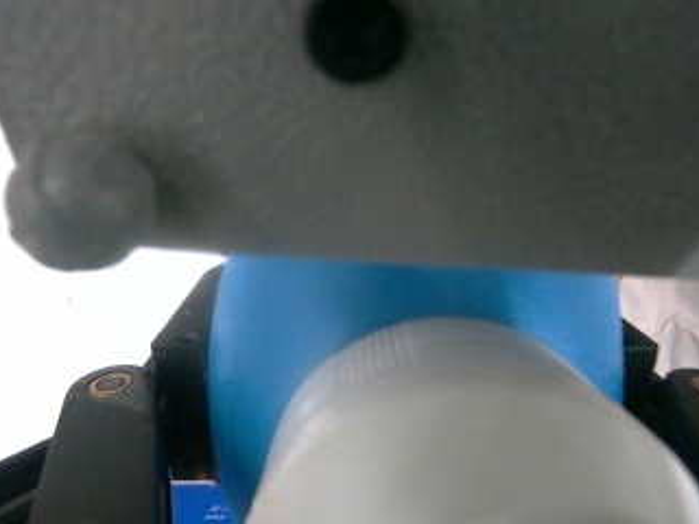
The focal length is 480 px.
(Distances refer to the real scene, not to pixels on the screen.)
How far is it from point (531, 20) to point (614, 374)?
6.8cm

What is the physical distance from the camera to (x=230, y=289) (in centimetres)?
8.6

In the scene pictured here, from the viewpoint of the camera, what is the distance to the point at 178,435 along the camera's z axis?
87 millimetres

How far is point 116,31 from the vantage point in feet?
0.145

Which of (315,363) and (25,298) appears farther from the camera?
(25,298)

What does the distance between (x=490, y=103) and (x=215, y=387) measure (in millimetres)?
66

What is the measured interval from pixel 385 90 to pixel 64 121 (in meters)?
0.033

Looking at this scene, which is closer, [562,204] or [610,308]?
[562,204]

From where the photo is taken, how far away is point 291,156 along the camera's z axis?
50mm

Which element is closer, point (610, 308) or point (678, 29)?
point (678, 29)

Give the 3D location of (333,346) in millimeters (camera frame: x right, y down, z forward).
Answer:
(-3, 13, 75)

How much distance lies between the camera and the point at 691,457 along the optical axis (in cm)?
7.1

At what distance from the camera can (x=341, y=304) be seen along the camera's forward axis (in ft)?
0.248

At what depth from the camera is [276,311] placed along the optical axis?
0.258ft

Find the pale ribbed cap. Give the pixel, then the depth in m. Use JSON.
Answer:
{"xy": [483, 435], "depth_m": 0.054}

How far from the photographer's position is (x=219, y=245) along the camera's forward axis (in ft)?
0.189

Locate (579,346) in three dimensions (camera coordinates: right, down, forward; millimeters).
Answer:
(40, 15, 83)

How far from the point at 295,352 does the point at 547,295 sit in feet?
0.142
